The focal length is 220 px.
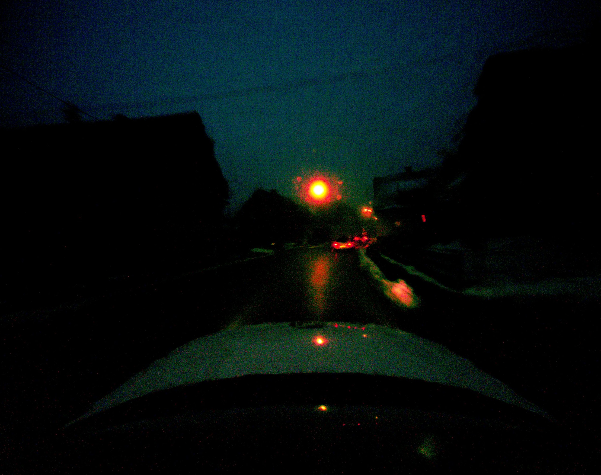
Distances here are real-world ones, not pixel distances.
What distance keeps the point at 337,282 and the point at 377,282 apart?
1.34 m

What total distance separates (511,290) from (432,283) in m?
1.82

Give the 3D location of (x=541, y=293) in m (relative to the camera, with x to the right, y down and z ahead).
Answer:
(5.03, 1.20, 4.78)

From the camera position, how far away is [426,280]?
273 inches

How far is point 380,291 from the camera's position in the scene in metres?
5.87

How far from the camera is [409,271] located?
340 inches

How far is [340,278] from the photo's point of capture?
27.2 ft

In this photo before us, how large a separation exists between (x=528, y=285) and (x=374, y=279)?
3539 millimetres

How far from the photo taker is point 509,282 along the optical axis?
5.00 m

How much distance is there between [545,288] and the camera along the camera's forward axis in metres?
4.85

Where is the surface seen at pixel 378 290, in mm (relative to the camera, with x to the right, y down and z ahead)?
(2003, 1470, 6118)

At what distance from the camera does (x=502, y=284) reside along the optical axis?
4.96m

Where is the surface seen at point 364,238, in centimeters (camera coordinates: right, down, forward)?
(871, 28, 3268)

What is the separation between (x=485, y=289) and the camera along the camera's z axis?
5.02 metres

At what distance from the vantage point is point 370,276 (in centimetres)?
794

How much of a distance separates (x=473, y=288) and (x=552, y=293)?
1.45 metres
